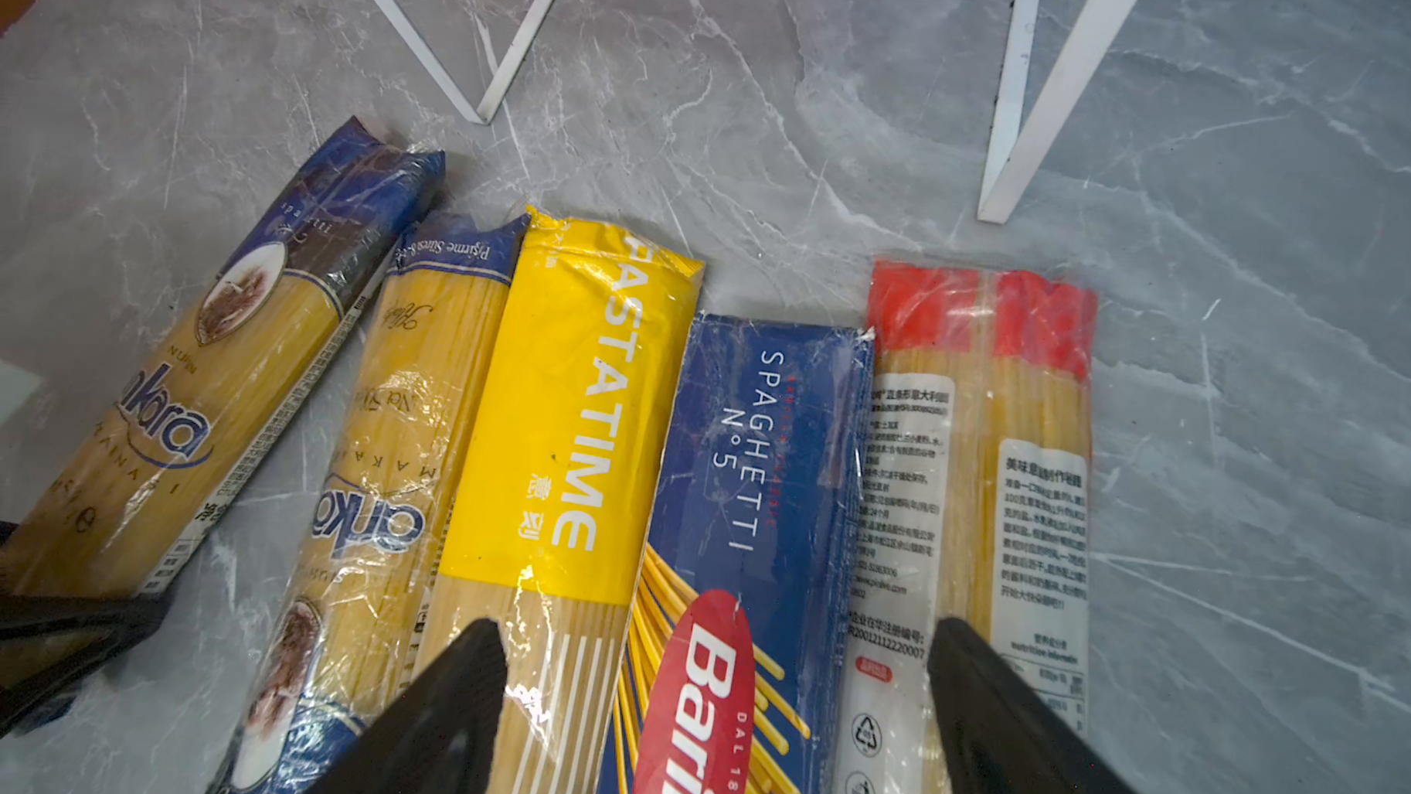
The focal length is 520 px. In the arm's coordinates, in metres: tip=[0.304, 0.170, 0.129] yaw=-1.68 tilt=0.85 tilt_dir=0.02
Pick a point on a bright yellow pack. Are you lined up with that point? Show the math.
Bright yellow pack: pixel (549, 525)
Where the gripper would land if it went straight down: (754, 611)
Error right in the picture ≈ -0.077 m
Error up in the picture ≈ 0.026 m
Picture right, in the arm's axes = (cos(yaw), sin(yaw)) = (cos(-1.68), sin(-1.68)) = (-0.109, -0.994)
Picture up, in the arm's axes = (-sin(yaw), cos(yaw)) = (0.994, -0.109)
Move = error right · picture right + error up · picture up = -0.077 · (-0.109, -0.994) + 0.026 · (0.994, -0.109) = (0.034, 0.074) m
Goal = tip + move = (0.304, 0.170) + (0.034, 0.074) = (0.338, 0.244) m
Distance to move = √(0.034² + 0.074²) = 0.081 m
Lined up (within 0.02 m)? 0.081 ≥ 0.02, so no
